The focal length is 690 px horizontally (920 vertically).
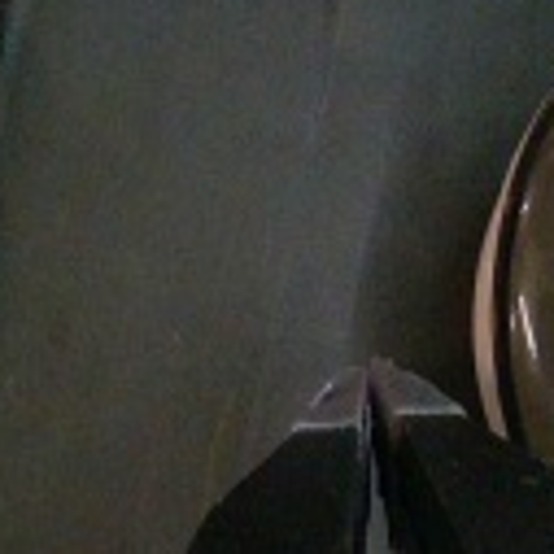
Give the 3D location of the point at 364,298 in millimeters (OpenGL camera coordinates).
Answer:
(27, -5, -208)

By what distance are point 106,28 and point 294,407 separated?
0.10 m

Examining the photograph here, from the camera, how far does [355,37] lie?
0.702 feet

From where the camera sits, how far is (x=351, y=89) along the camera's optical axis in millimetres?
213

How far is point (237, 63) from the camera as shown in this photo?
0.22 metres

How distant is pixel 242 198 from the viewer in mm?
213

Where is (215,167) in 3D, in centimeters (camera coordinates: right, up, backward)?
(-1.8, 2.5, -21.4)

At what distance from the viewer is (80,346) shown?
21.3 cm

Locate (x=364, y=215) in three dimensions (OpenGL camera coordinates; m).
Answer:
(0.027, 0.014, -0.210)

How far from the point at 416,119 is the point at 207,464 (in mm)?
102

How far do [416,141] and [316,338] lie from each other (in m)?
0.06

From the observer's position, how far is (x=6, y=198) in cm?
21.9

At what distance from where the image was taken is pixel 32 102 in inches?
8.68

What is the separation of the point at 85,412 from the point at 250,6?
0.11 m

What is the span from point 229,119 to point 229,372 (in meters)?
0.06

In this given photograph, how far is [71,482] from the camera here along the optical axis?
210 millimetres

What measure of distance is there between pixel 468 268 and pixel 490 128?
0.03m

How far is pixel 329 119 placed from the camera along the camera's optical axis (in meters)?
0.21
